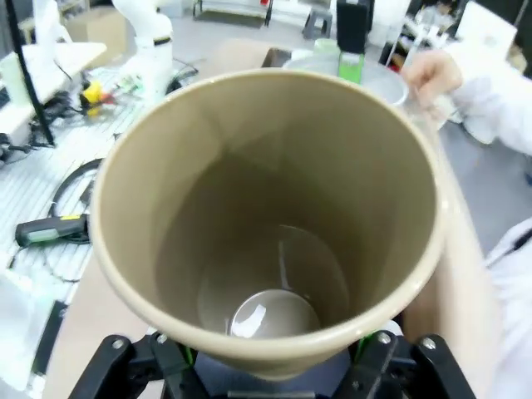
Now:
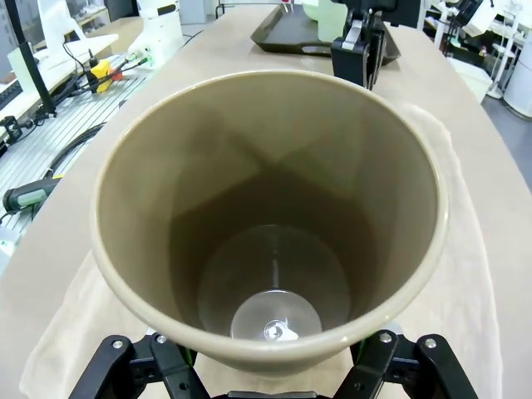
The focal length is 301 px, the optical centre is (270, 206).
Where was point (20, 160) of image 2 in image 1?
[17, 184]
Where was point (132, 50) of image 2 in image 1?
[123, 74]
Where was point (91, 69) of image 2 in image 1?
[84, 92]
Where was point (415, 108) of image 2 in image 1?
hidden
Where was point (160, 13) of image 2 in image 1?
[155, 44]
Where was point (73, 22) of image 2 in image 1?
[63, 28]
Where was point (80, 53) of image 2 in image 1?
[68, 63]
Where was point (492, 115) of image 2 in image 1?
[450, 139]
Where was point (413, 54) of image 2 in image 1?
hidden
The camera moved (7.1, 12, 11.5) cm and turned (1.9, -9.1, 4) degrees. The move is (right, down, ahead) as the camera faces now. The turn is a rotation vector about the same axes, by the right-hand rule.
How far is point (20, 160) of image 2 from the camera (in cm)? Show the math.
Match in image 1: (17, 184)
Lens distortion: too large to triangulate
Estimated depth ~ 56.8 cm
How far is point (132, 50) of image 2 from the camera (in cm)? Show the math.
Match in image 1: (123, 74)
Lens distortion: too large to triangulate
Estimated depth ~ 76.7 cm
